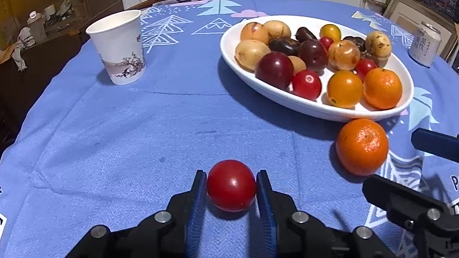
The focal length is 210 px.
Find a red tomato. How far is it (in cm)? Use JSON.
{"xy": [231, 185], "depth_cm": 11.3}
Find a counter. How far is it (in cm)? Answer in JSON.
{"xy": [102, 146], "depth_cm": 17.5}
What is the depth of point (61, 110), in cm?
20.9
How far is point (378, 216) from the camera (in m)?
0.124
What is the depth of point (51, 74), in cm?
80.3
